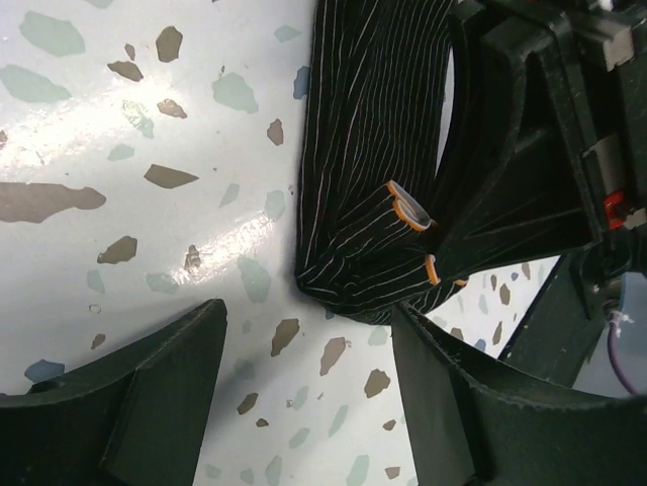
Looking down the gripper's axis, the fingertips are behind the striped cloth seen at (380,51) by 11.7 centimeters.
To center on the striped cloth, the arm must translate right.
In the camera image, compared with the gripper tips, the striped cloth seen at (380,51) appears higher.
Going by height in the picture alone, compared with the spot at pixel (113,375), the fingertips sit higher.
